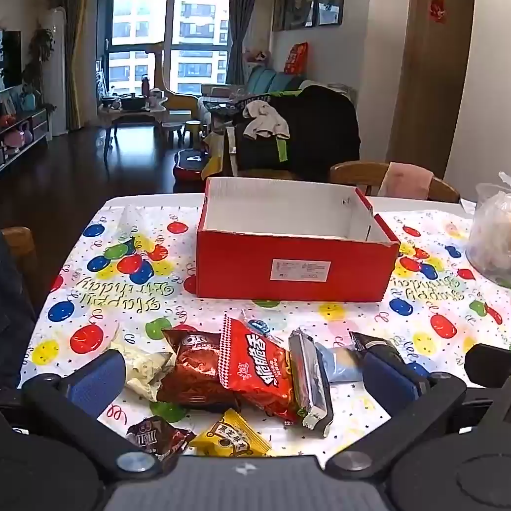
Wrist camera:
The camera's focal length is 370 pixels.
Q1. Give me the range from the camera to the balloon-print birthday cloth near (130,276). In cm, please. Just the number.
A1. 55.5

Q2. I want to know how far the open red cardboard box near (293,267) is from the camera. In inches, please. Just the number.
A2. 19.6

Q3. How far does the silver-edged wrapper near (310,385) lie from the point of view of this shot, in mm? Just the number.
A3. 352

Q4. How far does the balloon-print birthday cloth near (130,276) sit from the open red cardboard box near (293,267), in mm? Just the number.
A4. 250

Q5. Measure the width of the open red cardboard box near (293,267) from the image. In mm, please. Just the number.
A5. 276

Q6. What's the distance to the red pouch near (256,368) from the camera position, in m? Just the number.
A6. 0.352

